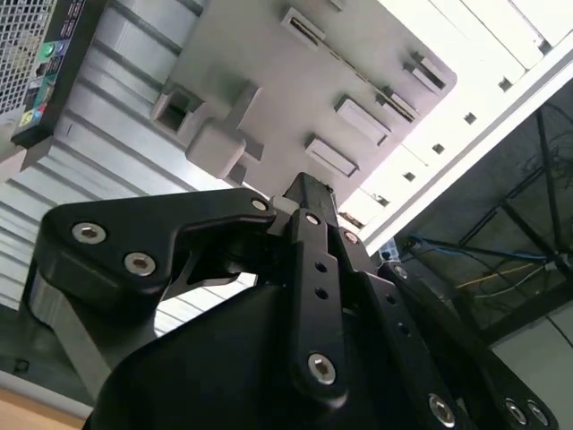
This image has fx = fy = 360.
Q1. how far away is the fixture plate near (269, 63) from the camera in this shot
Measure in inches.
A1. 12.5

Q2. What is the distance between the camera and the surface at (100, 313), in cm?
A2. 7.0

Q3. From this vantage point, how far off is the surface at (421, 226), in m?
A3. 1.339

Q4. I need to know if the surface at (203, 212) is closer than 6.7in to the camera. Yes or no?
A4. yes

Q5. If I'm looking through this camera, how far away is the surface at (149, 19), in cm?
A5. 30.8

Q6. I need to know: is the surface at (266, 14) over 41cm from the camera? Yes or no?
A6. no

